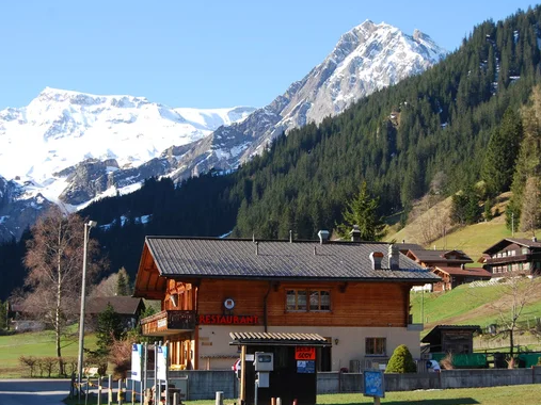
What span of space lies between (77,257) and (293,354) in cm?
4408

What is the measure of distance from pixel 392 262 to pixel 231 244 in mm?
9203

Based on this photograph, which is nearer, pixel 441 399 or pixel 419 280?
pixel 441 399

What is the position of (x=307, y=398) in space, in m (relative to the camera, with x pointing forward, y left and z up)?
(30.71, -1.26, -6.60)

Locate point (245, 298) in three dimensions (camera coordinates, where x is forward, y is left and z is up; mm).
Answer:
(47167, 1272, -5005)

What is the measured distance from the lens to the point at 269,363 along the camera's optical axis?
30438mm

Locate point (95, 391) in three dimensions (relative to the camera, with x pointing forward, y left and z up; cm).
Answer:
(4491, 863, -935)

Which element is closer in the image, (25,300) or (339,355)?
(339,355)

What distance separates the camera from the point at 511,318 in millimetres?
72333

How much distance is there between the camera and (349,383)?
37.8 meters

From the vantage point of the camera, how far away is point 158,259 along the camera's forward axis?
1841 inches

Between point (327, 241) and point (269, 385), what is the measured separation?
2549 cm

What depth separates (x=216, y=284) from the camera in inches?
1847

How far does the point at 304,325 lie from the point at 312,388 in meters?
16.7

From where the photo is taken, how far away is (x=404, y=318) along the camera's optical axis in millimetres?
49102

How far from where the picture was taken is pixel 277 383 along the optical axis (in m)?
30.7

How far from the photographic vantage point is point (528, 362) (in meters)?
46.8

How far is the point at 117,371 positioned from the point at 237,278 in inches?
584

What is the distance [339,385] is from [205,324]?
10728 mm

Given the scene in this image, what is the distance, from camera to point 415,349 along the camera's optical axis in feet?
160

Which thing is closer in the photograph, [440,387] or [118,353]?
[440,387]

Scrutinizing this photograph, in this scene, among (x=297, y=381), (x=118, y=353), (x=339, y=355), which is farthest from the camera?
(x=118, y=353)

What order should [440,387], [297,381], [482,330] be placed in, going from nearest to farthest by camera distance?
[297,381] → [440,387] → [482,330]
